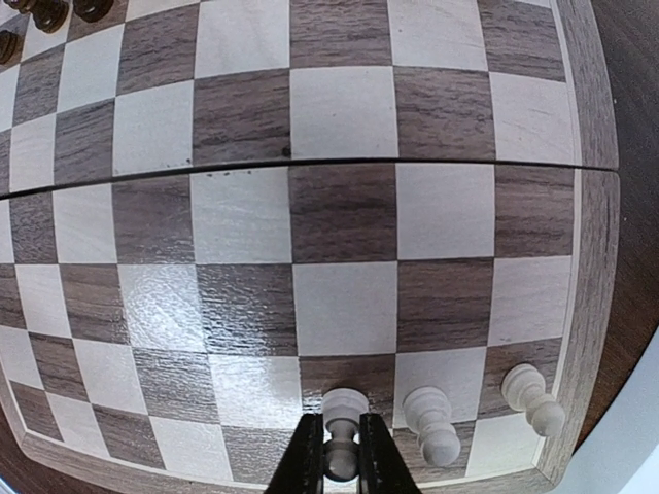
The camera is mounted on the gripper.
More than 7.6 centimeters between the camera and the spot at (44, 252)? True or false?
Answer:
true
the camera and the spot at (217, 329) more than 5 centimeters apart? True or false?
Answer:
true
What's the depth of the spot at (422, 184) in this frame (centimetres)?
Answer:
9.8
Depth estimate for the spot at (507, 22), please. In centimetres, please.
Answer:
9.0
what depth is the spot at (436, 174) at
In centimetres, please.
Answer:
9.7
From this vantage point, how far off is the spot at (198, 314) (centimetres)?
Answer:
10.4
Could you estimate how far the spot at (608, 449) is from the camera (centimetres)?
Answer:
11.6
